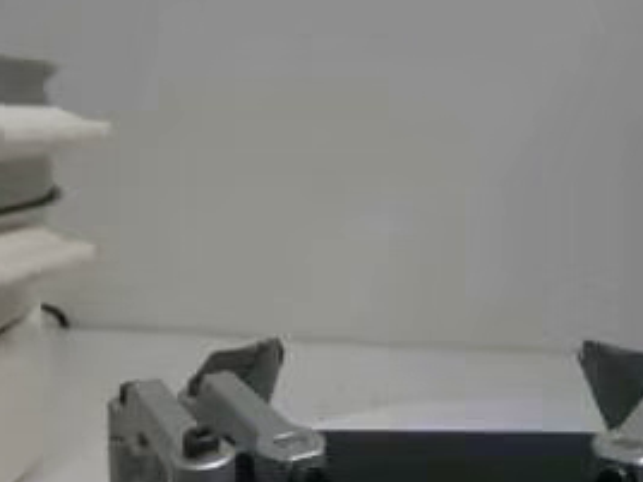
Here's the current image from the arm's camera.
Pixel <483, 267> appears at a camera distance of 25.6 inches.
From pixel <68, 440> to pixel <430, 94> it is 14.2 inches.
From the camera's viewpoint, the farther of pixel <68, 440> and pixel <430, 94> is pixel <430, 94>.
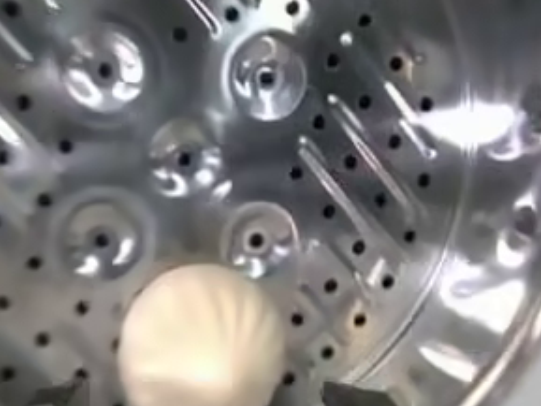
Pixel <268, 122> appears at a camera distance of 11.4 inches.
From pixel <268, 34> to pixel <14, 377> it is 7.6 inches.
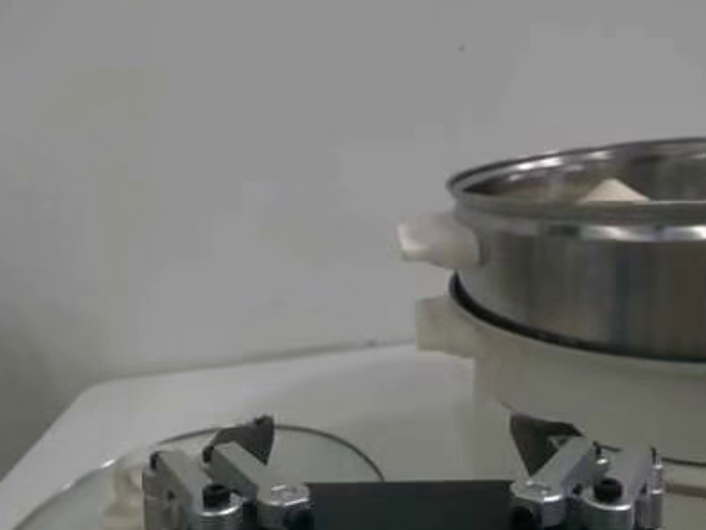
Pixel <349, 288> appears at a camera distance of 27.8 inches.
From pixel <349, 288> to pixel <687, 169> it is 14.7 inches.
